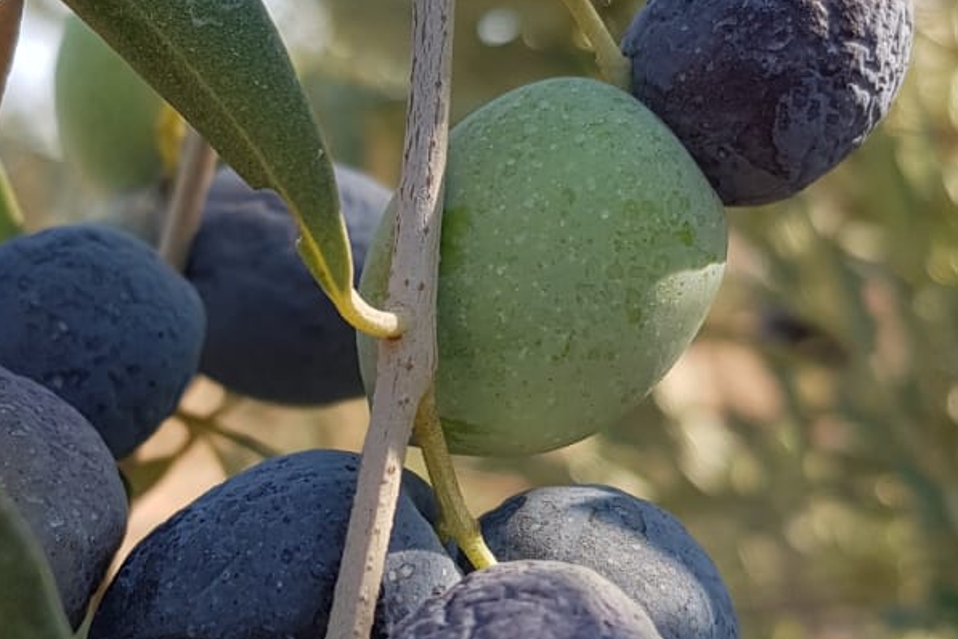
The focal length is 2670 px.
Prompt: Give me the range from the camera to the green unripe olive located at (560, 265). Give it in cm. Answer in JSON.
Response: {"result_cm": 16}

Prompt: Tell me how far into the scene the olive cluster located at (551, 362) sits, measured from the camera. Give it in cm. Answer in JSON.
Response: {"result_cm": 17}

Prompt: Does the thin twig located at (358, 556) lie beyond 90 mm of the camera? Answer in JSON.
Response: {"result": true}

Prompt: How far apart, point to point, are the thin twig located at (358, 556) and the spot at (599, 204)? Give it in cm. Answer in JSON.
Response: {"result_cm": 3}

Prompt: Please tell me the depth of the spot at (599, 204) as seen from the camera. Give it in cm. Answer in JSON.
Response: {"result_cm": 17}

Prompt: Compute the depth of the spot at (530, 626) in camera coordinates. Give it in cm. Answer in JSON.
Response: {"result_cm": 14}

